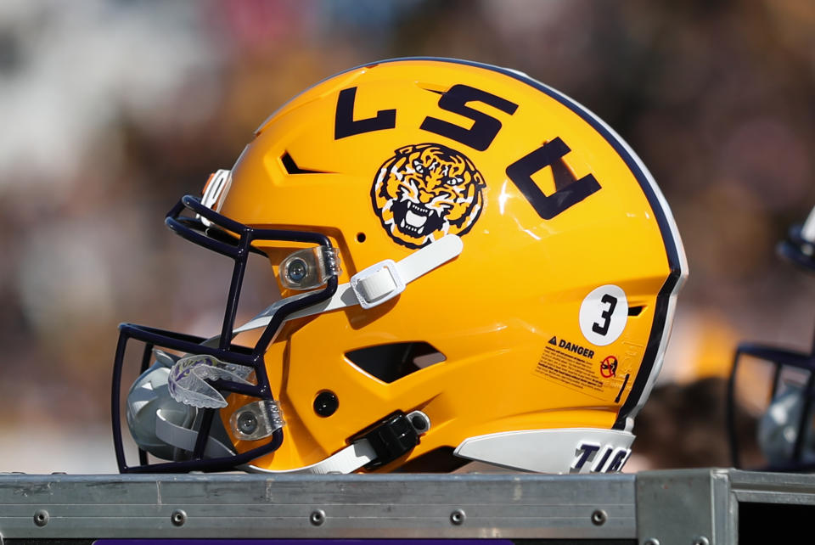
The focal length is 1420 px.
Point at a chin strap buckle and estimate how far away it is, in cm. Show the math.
Location: (395, 436)
Edges: (365, 464), (425, 414)
Size in pixels = √((425 − 365)² + (464 − 414)²) = 78 px
Real size ≈ 4.8 cm
Distance = focal length × real size ÷ size in pixels = 1420 × 4.8 ÷ 78 = 87.4 cm
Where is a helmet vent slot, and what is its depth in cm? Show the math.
Location: (395, 359)
Edges: (351, 362), (444, 356)
Size in pixels = √((444 − 351)² + (362 − 356)²) = 93 px
Real size ≈ 6.0 cm
Distance = focal length × real size ÷ size in pixels = 1420 × 6.0 ÷ 93 = 91.6 cm
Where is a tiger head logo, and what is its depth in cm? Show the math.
Location: (427, 193)
Edges: (373, 205), (484, 182)
Size in pixels = √((484 − 373)² + (205 − 182)²) = 113 px
Real size ≈ 7.0 cm
Distance = focal length × real size ÷ size in pixels = 1420 × 7.0 ÷ 113 = 88.0 cm
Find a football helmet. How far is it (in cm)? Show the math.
Location: (418, 287)
Edges: (116, 380), (668, 210)
Size in pixels = √((668 − 116)² + (380 − 210)²) = 578 px
Real size ≈ 36.1 cm
Distance = focal length × real size ÷ size in pixels = 1420 × 36.1 ÷ 578 = 88.7 cm
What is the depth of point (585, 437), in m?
0.899
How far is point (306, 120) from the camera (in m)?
0.931
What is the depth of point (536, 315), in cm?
87.5
